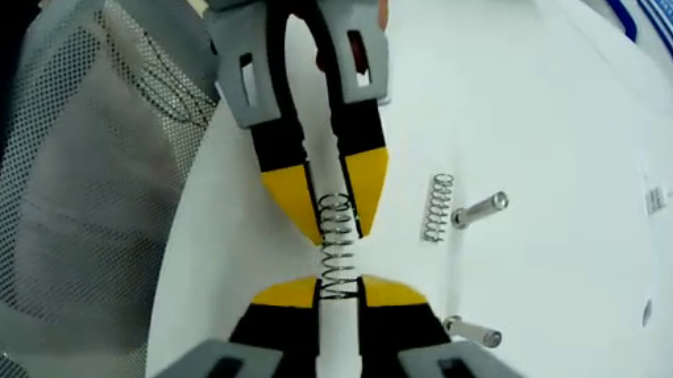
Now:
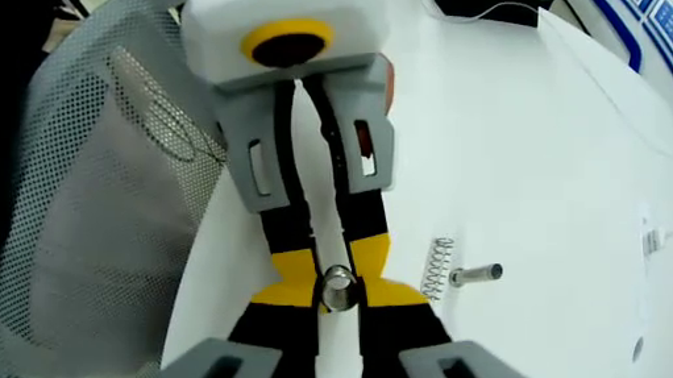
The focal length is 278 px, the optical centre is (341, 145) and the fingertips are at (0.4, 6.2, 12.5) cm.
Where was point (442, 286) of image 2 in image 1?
[444, 226]
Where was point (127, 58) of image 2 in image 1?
[122, 15]
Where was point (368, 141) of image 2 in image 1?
[361, 52]
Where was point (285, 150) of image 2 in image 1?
[277, 67]
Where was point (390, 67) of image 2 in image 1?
out of view
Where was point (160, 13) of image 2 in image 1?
out of view
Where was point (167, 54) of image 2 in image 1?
[162, 10]
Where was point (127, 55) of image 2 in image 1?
[122, 12]
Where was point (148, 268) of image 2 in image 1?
[137, 225]
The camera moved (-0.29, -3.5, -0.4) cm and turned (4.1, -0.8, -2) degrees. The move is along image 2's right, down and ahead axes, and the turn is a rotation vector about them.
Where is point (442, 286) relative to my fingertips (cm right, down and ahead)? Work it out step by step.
In image 1: (444, 226)
Lens distortion: too large to triangulate
Depth ≈ 19.2 cm
Right of the camera ≈ 8.1 cm
Down from the camera ≈ 11.3 cm
From the fingertips = (right, down, depth) - fingertips = (8.1, 11.3, 19.2) - (0.4, 6.2, 12.5) = (7.7, 5.1, 6.7) cm
Is that point where the fingertips would close? no
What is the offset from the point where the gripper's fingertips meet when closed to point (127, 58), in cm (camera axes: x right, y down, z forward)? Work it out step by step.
In image 1: (122, 15)
Lens distortion: too large to triangulate
Depth ≈ 18.1 cm
Right of the camera ≈ -18.7 cm
Down from the camera ≈ -7.6 cm
From the fingertips = (right, down, depth) - fingertips = (-18.7, -7.6, 18.1) - (0.4, 6.2, 12.5) = (-19.1, -13.8, 5.6) cm
Is that point where the fingertips would close? no
